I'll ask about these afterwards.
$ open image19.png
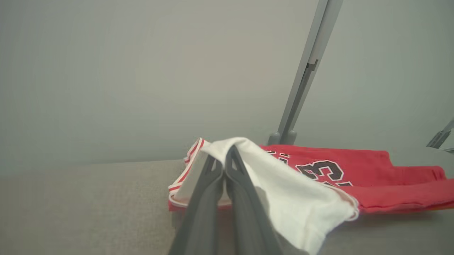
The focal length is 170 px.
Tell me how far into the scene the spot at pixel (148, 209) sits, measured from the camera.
approx. 21.2 cm
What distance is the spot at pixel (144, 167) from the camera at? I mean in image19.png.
approx. 27.5 cm
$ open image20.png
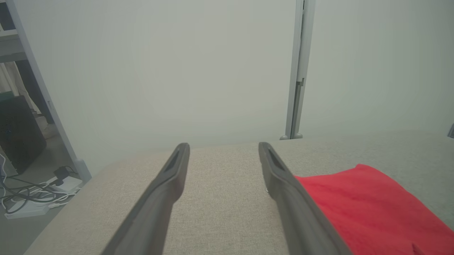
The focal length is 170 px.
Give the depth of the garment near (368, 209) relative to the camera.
approx. 24.3 cm
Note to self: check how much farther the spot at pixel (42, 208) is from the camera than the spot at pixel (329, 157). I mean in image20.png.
approx. 42.7 cm
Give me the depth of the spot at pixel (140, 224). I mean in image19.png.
approx. 19.5 cm
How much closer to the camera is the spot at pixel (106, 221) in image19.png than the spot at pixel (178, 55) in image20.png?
46.2 cm
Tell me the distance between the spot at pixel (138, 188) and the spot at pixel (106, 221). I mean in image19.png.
approx. 5.3 cm
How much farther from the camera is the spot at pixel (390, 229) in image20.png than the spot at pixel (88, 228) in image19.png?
3.5 cm
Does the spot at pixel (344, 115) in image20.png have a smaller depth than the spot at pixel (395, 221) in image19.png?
no
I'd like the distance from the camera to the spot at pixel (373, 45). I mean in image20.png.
approx. 71.2 cm
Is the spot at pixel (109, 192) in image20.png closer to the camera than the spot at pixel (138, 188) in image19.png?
no
